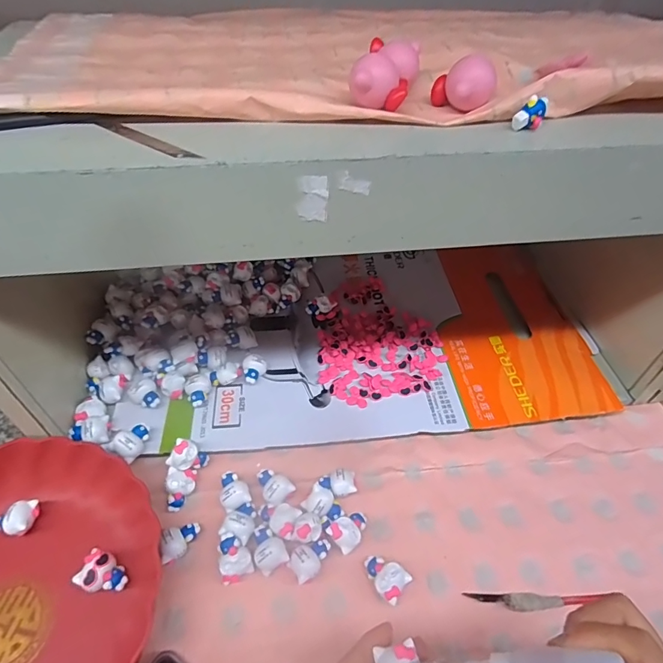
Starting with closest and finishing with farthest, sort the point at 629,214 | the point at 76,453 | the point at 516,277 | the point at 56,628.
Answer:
the point at 629,214
the point at 56,628
the point at 76,453
the point at 516,277

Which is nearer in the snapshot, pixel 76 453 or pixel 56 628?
pixel 56 628

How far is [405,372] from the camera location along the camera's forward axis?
463mm

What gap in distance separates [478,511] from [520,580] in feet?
0.190

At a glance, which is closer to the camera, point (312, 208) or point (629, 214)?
point (312, 208)

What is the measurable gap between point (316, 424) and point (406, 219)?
0.237 meters

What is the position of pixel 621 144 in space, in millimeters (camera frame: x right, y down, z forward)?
(160, -103, 241)

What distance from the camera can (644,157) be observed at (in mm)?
247

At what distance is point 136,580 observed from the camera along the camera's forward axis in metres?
0.327

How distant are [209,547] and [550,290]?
1.592 feet

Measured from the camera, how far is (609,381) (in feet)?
1.533

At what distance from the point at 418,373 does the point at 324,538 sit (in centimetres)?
19.1

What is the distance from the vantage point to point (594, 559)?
0.355m

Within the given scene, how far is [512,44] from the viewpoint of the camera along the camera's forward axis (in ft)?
1.103

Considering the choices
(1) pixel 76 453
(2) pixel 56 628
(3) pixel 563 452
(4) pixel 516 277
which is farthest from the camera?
(4) pixel 516 277

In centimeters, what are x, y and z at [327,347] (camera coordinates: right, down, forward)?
(-0.4, 1.8, 48.4)

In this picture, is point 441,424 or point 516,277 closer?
point 441,424

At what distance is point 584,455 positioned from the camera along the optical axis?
0.416m

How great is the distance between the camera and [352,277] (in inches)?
22.42

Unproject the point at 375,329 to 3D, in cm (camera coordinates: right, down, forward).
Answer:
(5.1, -0.2, 49.8)

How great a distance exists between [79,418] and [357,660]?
12.05 inches

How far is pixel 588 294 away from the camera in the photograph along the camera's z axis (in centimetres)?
48.7
